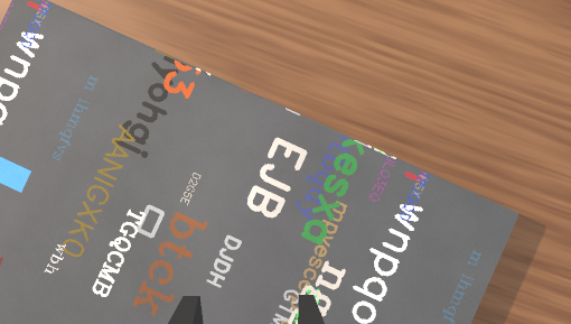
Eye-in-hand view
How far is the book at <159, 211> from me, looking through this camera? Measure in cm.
I'd say 25.4cm.

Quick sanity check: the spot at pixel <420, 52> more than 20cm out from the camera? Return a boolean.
true

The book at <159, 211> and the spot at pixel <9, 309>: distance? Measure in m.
Best guess: 0.080m.

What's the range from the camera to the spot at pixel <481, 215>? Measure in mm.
Around 248mm.

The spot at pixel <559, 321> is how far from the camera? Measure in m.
It's about 0.268m away.

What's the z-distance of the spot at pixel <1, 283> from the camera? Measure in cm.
25.5cm, roughly.

